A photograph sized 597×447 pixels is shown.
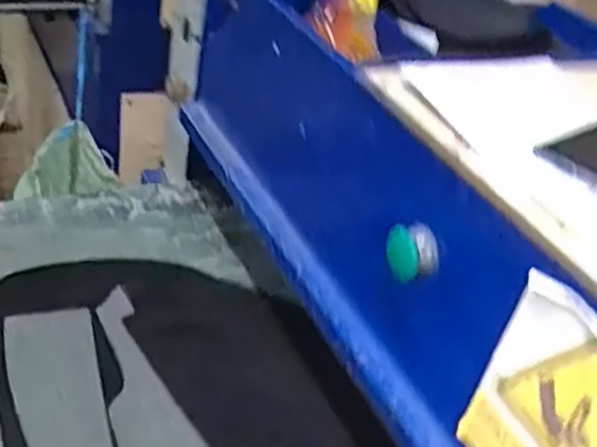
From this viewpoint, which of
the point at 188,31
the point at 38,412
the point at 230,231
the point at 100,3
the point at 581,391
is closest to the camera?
the point at 581,391

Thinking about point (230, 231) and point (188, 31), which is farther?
point (188, 31)

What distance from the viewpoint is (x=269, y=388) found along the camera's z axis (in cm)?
82.1

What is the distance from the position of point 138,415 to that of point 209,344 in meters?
0.13

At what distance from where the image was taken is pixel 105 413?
727mm

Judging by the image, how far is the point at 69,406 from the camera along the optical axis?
2.393 feet

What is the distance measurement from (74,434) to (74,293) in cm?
17.4

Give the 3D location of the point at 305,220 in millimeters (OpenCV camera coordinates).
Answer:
(8, -3, 819)

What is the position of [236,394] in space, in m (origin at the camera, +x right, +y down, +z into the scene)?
(-0.069, 0.193, 0.819)

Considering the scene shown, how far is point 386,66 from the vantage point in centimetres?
64.9

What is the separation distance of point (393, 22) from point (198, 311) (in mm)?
418

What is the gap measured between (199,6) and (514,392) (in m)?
0.72

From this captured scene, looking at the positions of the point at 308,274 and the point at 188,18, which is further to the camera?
the point at 188,18

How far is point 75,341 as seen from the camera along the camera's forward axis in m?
0.77

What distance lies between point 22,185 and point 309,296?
1.07 m

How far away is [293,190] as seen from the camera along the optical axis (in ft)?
2.88

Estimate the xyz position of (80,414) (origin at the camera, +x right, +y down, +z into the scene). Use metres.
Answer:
(-0.216, 0.190, 0.726)

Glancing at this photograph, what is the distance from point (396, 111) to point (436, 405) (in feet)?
0.82

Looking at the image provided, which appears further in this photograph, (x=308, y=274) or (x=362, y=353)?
(x=308, y=274)

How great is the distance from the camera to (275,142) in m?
0.91

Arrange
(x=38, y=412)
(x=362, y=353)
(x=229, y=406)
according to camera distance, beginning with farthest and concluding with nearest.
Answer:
(x=229, y=406) → (x=38, y=412) → (x=362, y=353)

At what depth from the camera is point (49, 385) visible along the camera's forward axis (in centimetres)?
73.8

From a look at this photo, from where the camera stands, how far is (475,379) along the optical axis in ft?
1.77
